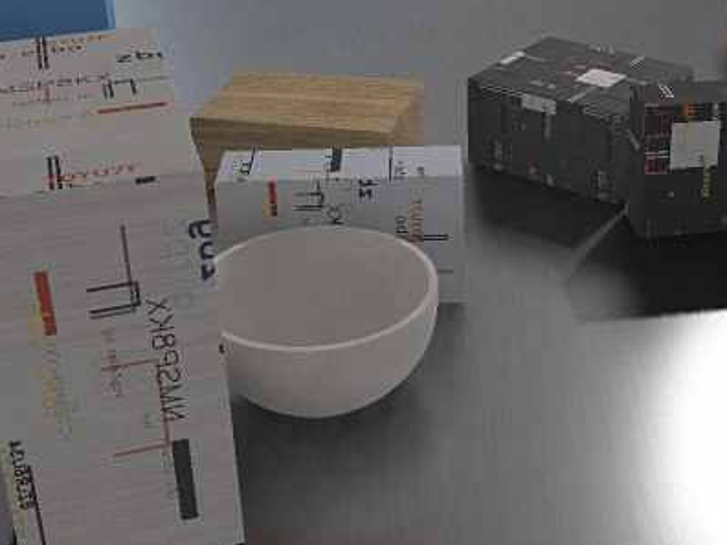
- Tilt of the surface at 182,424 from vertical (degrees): 0
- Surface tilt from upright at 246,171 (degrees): 90
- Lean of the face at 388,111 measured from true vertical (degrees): 89
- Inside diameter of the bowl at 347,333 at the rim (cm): 10.7
